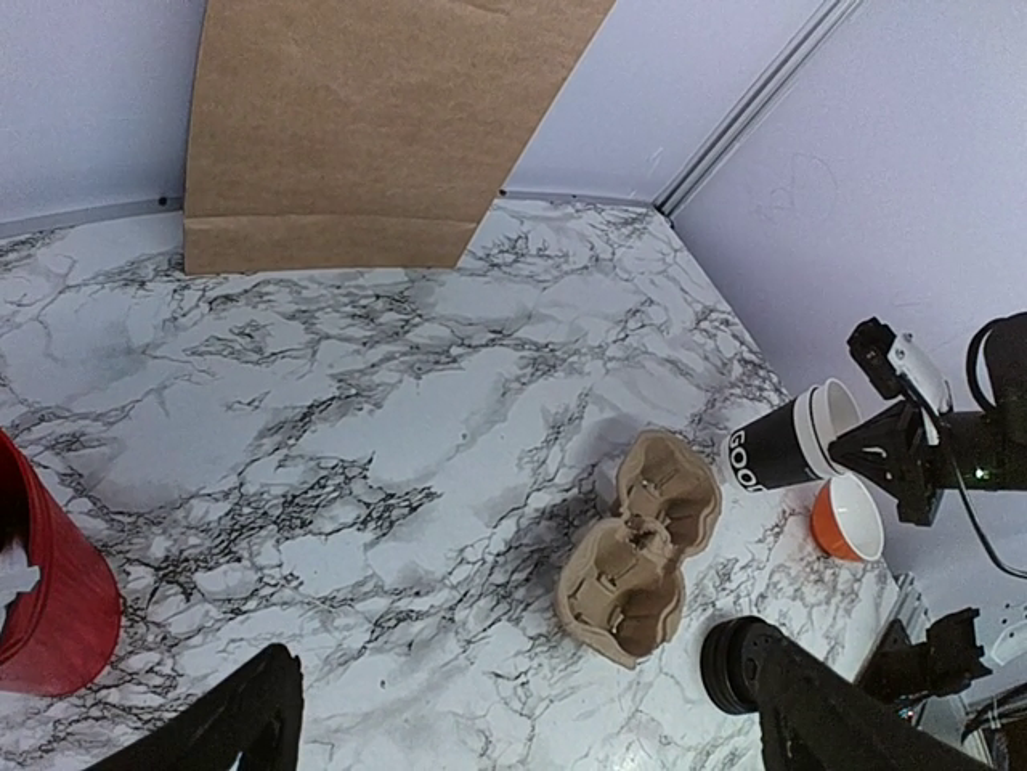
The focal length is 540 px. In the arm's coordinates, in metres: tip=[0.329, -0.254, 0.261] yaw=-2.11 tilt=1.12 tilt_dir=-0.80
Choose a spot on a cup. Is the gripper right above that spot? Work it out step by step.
Cup: at (779, 450)
Where the gripper would land: (331, 706)
Gap right in the picture ≈ 0.330 m
Gap up in the picture ≈ 0.206 m
Picture right, in the arm's axes = (cos(yaw), sin(yaw)) = (cos(-2.11), sin(-2.11)) = (-0.513, -0.858)
Picture up, in the arm's axes = (-sin(yaw), cos(yaw)) = (0.858, -0.513)
Move = gap right · picture right + gap up · picture up = 0.330 · (-0.513, -0.858) + 0.206 · (0.858, -0.513) = (0.007, -0.389) m
Goal = tip + move = (0.329, -0.254) + (0.007, -0.389) = (0.336, -0.643) m
Distance to move = √(0.007² + (-0.389)²) = 0.389 m
Lined up (within 0.02 m)? 0.389 ≥ 0.02, so no
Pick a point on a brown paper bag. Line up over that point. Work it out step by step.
Brown paper bag: at (361, 127)
Where the gripper would land: (331, 706)
Gap right in the picture ≈ -0.072 m (measured in the arm's xy plane; from this camera angle, the point appears right of the landing spot)
Gap up in the picture ≈ 0.335 m
Picture right, in the arm's axes = (cos(yaw), sin(yaw)) = (cos(-2.11), sin(-2.11)) = (-0.513, -0.858)
Picture up, in the arm's axes = (-sin(yaw), cos(yaw)) = (0.858, -0.513)
Move = gap right · picture right + gap up · picture up = -0.072 · (-0.513, -0.858) + 0.335 · (0.858, -0.513) = (0.324, -0.110) m
Goal = tip + move = (0.329, -0.254) + (0.324, -0.110) = (0.653, -0.364) m
Distance to move = √(0.324² + (-0.110)²) = 0.342 m
Lined up before moving (within 0.02 m)? 0.342 ≥ 0.02, so no
